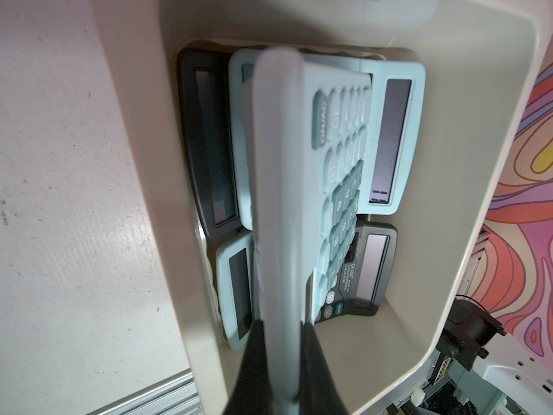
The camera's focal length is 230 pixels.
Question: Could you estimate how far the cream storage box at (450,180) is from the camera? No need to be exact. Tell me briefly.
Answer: From the lens, the cream storage box at (450,180) is about 0.20 metres away.

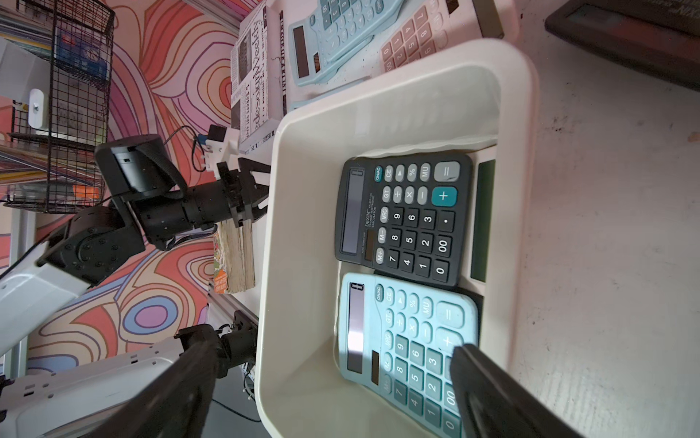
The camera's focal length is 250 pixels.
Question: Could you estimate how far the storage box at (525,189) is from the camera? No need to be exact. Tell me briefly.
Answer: From the lens, the storage box at (525,189) is about 0.11 metres away.

